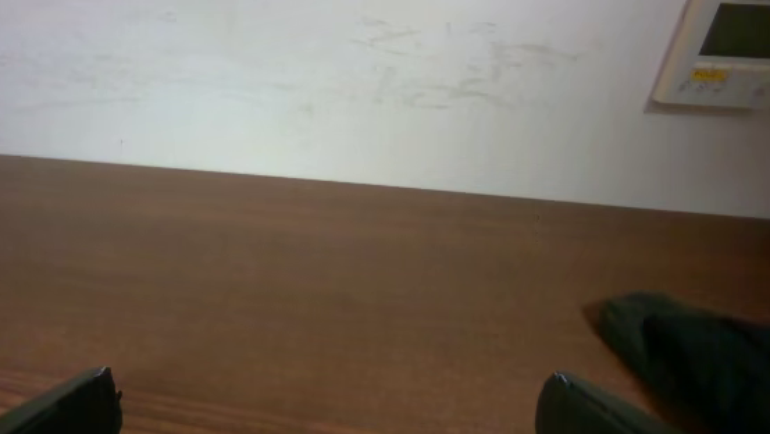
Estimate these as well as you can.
Distance from the claw tips to the dark fabric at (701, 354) is estimated at 33.8 centimetres.
